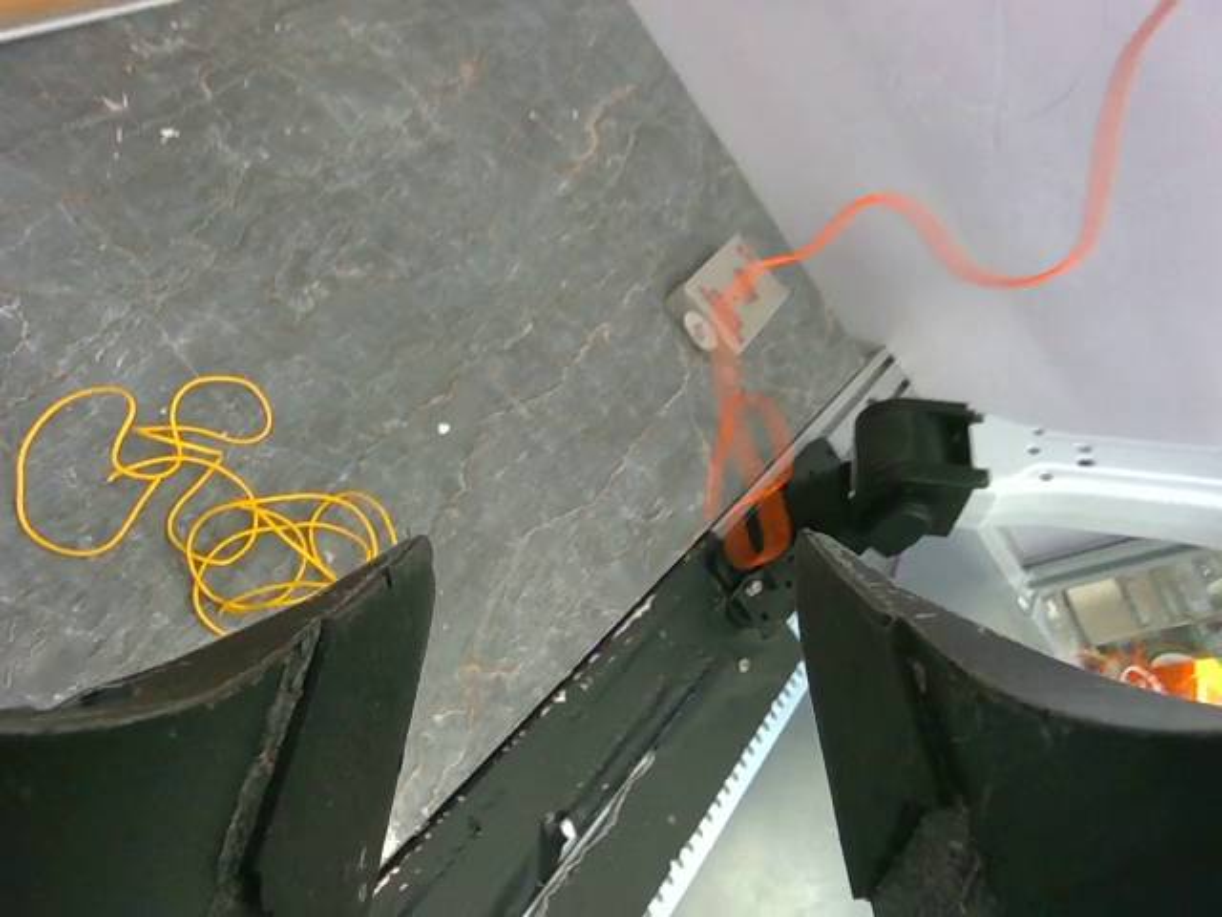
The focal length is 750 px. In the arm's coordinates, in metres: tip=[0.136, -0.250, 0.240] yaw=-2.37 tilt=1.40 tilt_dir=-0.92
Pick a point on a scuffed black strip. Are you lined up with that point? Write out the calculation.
Scuffed black strip: pixel (625, 755)
Going straight down, the gripper lands at: (289, 716)
Gap right in the image ~ 0.180 m
Gap up in the image ~ -0.002 m
Image right, in the arm's axes = (cos(yaw), sin(yaw)) = (cos(-2.37), sin(-2.37)) = (-0.717, -0.697)
Image up, in the arm's axes = (-sin(yaw), cos(yaw)) = (0.697, -0.717)
Move = gap right * image right + gap up * image up = 0.180 * (-0.717, -0.697) + (-0.002) * (0.697, -0.717) = (-0.130, -0.124) m
Goal = tip + move = (0.136, -0.250) + (-0.130, -0.124) = (0.006, -0.374) m
Distance to move = sqrt((-0.130)**2 + (-0.124)**2) = 0.180 m
Lined up (within 0.02 m)? 0.180 >= 0.02, so no
